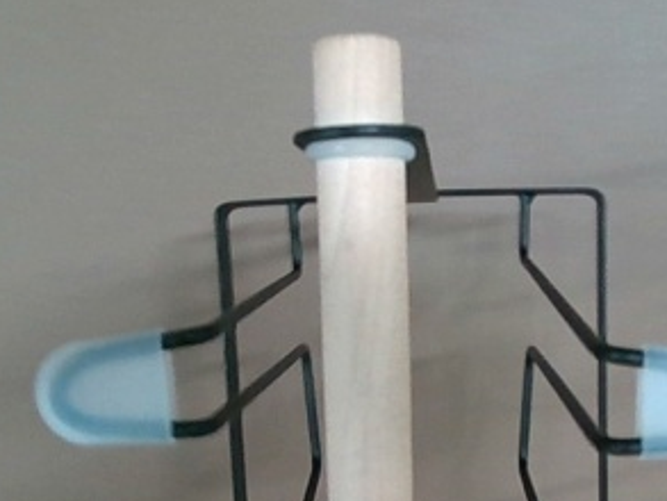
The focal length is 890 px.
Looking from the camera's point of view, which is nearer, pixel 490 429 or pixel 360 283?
pixel 360 283

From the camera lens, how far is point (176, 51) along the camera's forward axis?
1.236 feet

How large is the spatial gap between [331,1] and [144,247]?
127mm

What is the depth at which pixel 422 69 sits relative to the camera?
1.223ft

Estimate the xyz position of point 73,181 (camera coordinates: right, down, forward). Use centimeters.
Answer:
(-10.5, -2.7, 38.3)

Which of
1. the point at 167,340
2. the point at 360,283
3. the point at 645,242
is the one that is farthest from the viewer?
the point at 645,242

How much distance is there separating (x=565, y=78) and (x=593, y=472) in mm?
175

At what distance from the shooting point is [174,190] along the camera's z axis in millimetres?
382

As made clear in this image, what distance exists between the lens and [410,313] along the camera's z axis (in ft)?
1.255

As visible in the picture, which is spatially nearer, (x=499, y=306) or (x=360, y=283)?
(x=360, y=283)

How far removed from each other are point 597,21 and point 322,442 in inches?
8.49

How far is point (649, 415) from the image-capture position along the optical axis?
0.507 feet

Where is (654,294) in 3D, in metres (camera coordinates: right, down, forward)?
(0.142, 0.019, 0.377)

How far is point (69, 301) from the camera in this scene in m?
0.388

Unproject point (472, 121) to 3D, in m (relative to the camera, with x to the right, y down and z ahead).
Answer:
(0.059, -0.053, 0.374)

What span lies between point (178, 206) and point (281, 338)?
0.228ft

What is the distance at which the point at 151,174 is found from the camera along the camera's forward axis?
1.253 ft

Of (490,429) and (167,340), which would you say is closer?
(167,340)

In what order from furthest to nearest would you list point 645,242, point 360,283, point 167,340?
point 645,242
point 167,340
point 360,283

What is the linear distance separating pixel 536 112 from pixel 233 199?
5.19 inches

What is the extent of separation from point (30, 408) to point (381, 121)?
306mm

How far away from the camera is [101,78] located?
379 mm

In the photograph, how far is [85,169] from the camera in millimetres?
383
